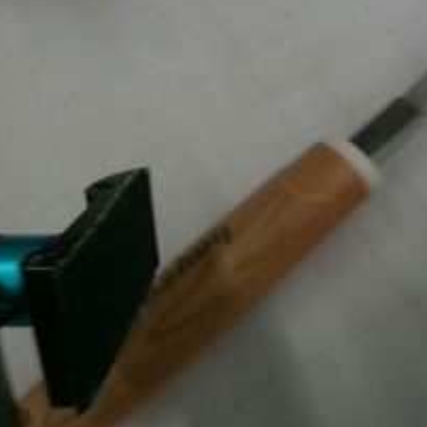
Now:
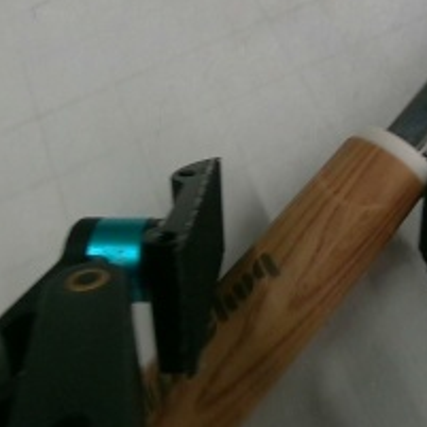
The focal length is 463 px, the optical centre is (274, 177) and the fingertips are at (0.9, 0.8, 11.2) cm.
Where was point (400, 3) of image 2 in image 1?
[385, 69]
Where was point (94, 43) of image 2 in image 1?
[115, 126]
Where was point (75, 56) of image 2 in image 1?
[99, 139]
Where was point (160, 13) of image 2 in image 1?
[173, 96]
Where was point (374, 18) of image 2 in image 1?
[362, 84]
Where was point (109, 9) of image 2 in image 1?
[128, 96]
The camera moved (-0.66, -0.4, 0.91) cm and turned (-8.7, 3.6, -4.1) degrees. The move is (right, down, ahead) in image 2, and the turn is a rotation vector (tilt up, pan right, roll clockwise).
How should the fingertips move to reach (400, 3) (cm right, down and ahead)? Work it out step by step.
Same point in image 1: (385, 69)
Lens distortion: small
With the camera's turn undone = (385, 69) rotated by (8.7, -3.6, 4.1) degrees = (369, 1)
Shift in x = 369 - 400 = -31 px
Pixels from centre = 369 - 274 = 95 px
Depth = (focal length * move right - pixels from centre * move ahead) / shift = (463 * (-0.66) - 95 * 0.91) / (-31) = (-305.58 - 86.45) / (-31) = -392.03 / (-31) = 12.6 cm
Right of the camera = (x - centre x) * depth / focal length = (400 - 274) * 12.6 / 463 = 3.4 cm
Down from the camera = (y - centre y) * depth / focal length = (3 - 177) * 12.6 / 463 = -4.7 cm
Offset = (right, down, depth) - fingertips = (3.4, -4.7, 12.6) - (0.9, 0.8, 11.2) = (2.5, -5.5, 1.4) cm
Would the fingertips close on that exact spot? no
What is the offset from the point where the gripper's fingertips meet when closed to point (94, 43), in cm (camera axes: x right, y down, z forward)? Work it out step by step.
Same point in image 1: (115, 126)
Lens distortion: small, but the shift is too small to rely on once the turn is undone
Depth by eye ≈ 13.5 cm
Right of the camera = (x - centre x) * depth / focal length = (94 - 274) * 13.5 / 463 = -5.2 cm
Down from the camera = (y - centre y) * depth / focal length = (43 - 177) * 13.5 / 463 = -3.9 cm
Offset = (right, down, depth) - fingertips = (-5.2, -3.9, 13.5) - (0.9, 0.8, 11.2) = (-6.1, -4.7, 2.3) cm
Would the fingertips close on that exact spot? no
